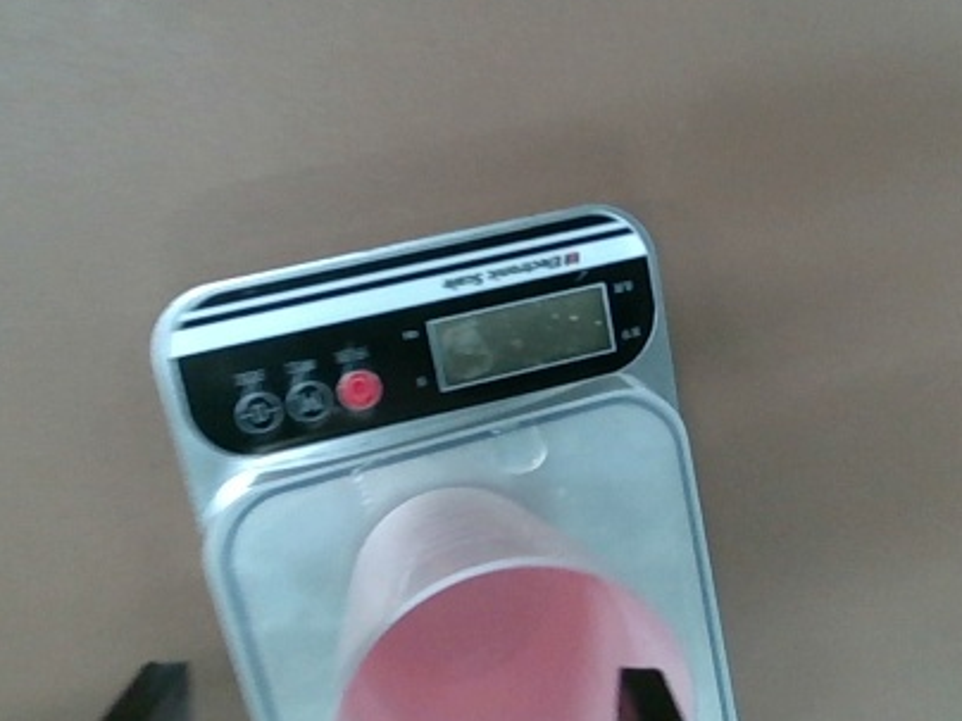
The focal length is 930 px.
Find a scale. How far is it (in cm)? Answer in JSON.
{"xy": [432, 439], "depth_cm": 26.7}
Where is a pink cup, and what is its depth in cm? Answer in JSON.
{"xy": [489, 643], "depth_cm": 28.8}
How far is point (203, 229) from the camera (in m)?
0.27
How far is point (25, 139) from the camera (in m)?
0.26
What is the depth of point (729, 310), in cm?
31.1
